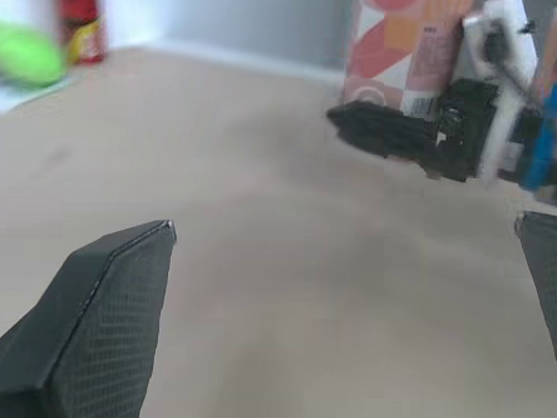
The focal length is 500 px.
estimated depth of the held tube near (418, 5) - 29 cm.
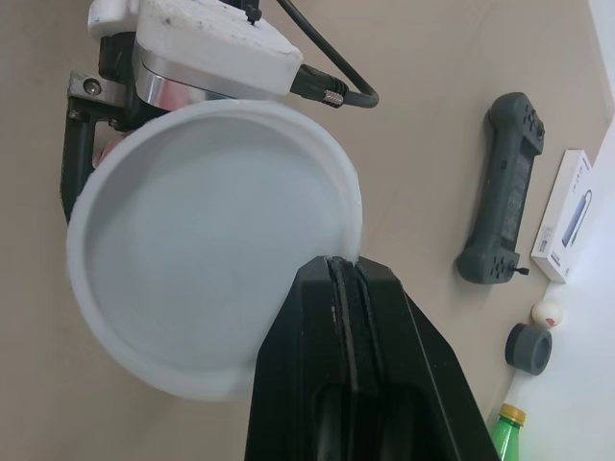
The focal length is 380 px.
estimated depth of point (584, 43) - 54 cm.
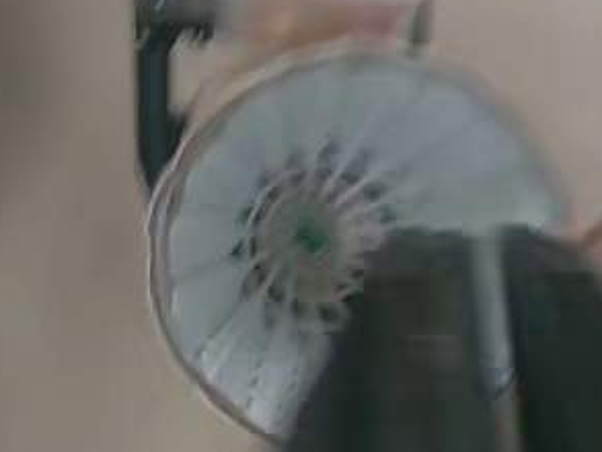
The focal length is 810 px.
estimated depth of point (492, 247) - 9 cm.
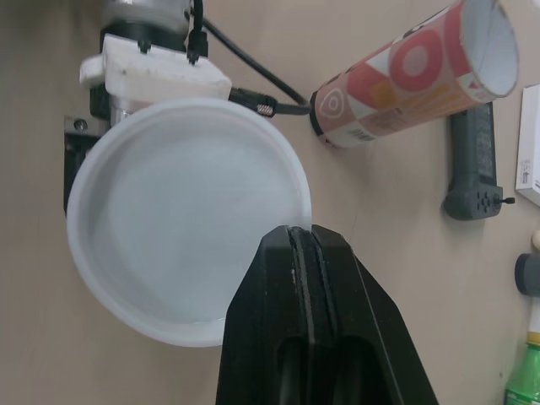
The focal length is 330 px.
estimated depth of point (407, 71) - 21 cm.
